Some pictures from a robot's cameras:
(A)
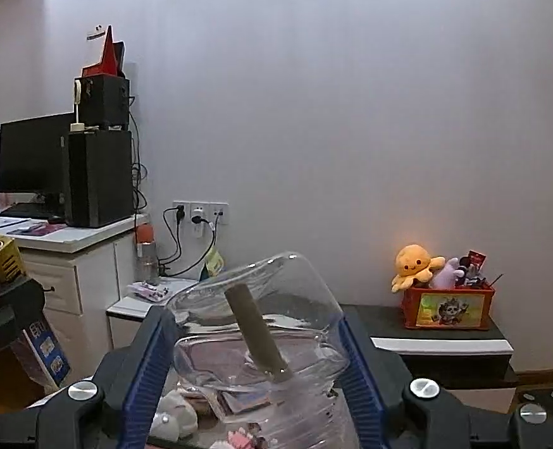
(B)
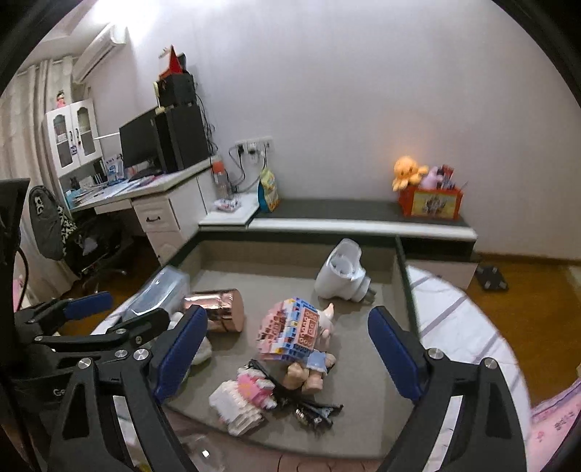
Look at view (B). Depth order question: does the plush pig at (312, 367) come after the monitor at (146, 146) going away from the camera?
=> Nope.
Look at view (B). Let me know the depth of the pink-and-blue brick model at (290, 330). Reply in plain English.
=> Seen from the camera, the pink-and-blue brick model at (290, 330) lies at a depth of 0.14 metres.
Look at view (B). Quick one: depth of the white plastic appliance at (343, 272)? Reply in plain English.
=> The depth of the white plastic appliance at (343, 272) is 0.22 metres.
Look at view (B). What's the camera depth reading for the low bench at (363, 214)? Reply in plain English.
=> Judging by eye, the low bench at (363, 214) is 1.06 metres from the camera.
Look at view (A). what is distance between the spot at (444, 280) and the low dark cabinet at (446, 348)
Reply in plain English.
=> The estimated distance from the low dark cabinet at (446, 348) to the spot at (444, 280) is 0.24 metres.
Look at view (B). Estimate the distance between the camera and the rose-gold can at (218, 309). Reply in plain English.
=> The depth of the rose-gold can at (218, 309) is 0.19 metres.
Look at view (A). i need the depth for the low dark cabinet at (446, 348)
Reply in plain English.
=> Looking through the camera, the low dark cabinet at (446, 348) is about 1.14 metres away.
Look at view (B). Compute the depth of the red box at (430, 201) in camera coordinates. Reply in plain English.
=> The distance between the lens and the red box at (430, 201) is 0.91 metres.
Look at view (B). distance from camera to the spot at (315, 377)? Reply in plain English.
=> Relative to the camera, the spot at (315, 377) sits at a depth of 0.15 metres.
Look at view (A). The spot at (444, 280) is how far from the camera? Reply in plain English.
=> Relative to the camera, the spot at (444, 280) sits at a depth of 1.26 metres.
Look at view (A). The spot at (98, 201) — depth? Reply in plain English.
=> Along the camera's viewing axis, the spot at (98, 201) is 1.32 metres out.
